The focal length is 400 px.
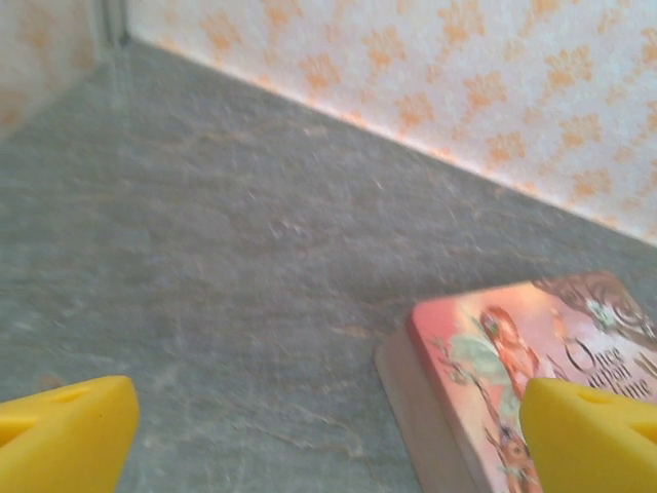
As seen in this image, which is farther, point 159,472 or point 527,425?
point 159,472

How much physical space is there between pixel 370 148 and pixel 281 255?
227mm

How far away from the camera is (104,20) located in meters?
0.530

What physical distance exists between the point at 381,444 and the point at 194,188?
29.9 cm

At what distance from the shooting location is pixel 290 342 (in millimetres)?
348

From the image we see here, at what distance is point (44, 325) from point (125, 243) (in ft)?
0.297

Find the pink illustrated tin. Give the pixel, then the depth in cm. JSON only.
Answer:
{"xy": [513, 359], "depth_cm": 29.7}

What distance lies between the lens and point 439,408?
27.6cm

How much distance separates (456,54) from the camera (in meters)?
0.501

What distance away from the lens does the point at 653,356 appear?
341mm

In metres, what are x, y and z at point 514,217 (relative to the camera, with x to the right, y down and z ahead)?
(0.261, -0.041, 0.548)

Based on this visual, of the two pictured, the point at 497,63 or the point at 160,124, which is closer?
the point at 160,124

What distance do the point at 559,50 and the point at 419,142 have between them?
0.198 meters

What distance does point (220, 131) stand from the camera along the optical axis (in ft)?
1.573

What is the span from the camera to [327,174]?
1.603 feet

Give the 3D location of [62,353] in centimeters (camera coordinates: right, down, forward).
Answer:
(-19.1, 7.8, 29.2)

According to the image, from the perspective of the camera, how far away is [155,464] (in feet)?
0.882

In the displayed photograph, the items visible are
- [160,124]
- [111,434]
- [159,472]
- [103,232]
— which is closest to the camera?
[111,434]
